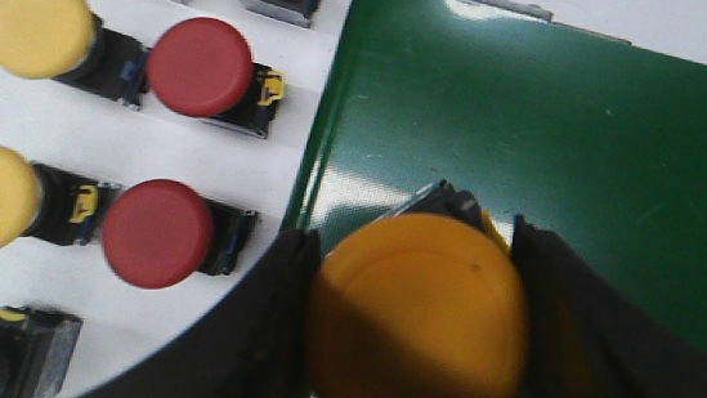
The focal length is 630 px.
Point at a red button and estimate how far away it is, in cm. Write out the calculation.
Pixel: (159, 227)
Endpoints: (117, 273), (197, 193)
Apparent size = sqrt((197 - 117)^2 + (273 - 193)^2) = 113 px
Real size ≈ 3.8 cm
Depth = focal length * real size / apparent size = 630 * 3.8 / 113 = 21.2 cm
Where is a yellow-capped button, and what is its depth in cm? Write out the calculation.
Pixel: (18, 178)
Endpoints: (19, 155), (19, 235)
Apparent size = 235 - 155 = 80 px
Real size ≈ 2.8 cm
Depth = focal length * real size / apparent size = 630 * 2.8 / 80 = 22.1 cm
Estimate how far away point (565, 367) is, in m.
0.093
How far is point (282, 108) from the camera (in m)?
0.308
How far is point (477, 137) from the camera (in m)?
0.240
